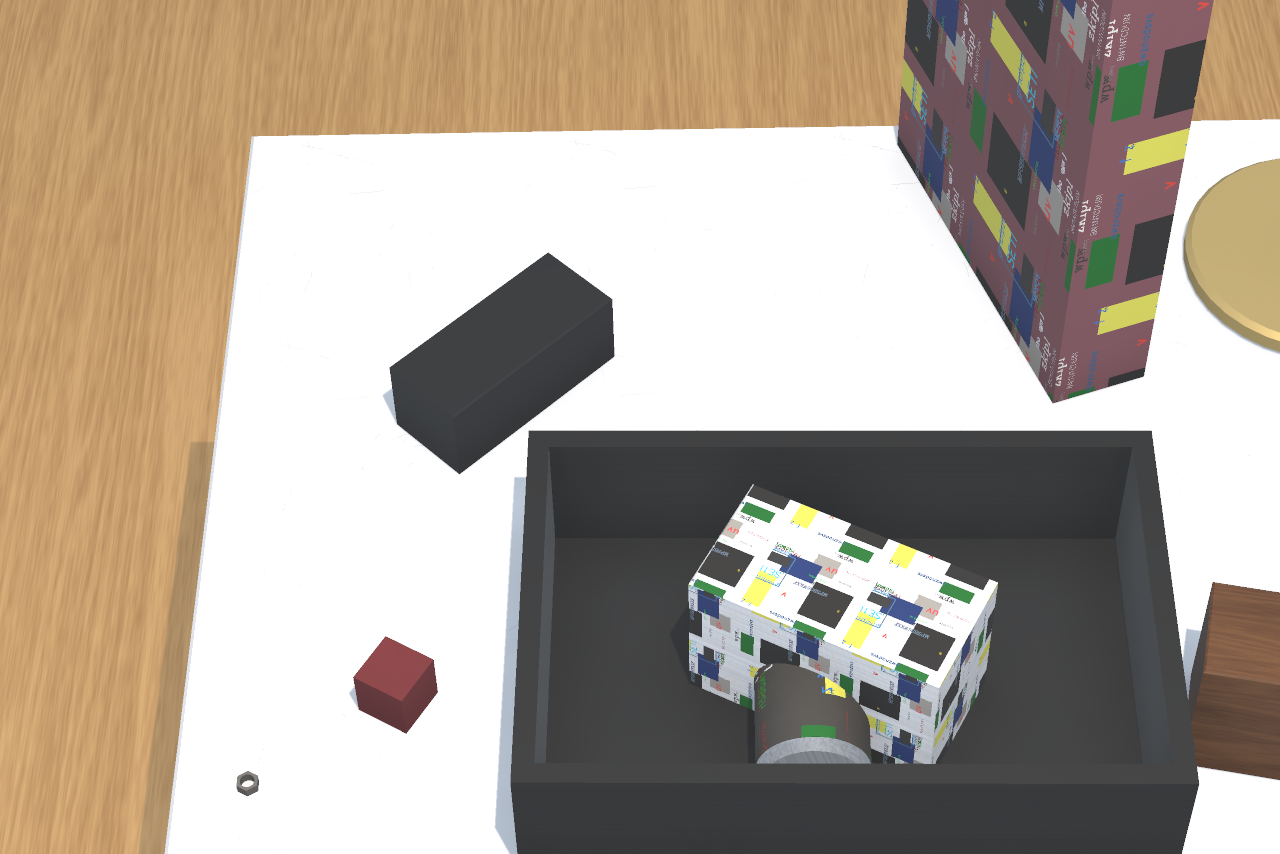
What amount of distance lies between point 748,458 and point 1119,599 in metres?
0.20

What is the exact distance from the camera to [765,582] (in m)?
1.27

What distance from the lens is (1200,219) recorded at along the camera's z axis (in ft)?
4.94

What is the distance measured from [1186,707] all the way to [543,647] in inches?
11.57

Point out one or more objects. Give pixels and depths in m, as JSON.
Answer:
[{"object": "nut", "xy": [247, 777], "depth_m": 1.301}, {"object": "box", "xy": [503, 362], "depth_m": 1.405}]

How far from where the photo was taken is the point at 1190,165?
5.091 ft

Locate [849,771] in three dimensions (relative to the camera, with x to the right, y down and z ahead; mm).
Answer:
(92, 151, 1212)

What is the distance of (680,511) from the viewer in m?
1.37

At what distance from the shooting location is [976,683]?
1308mm

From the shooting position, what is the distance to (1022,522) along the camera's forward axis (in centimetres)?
137.3

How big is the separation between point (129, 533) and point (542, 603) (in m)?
1.25

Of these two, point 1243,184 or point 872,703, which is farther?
point 1243,184

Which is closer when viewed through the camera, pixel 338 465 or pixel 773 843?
pixel 773 843

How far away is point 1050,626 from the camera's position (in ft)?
4.42

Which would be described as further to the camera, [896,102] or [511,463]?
[896,102]

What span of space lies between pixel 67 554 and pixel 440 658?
1178 mm

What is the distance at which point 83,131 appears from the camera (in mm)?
2794

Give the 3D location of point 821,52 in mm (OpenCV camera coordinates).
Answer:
(187, -385, 2849)
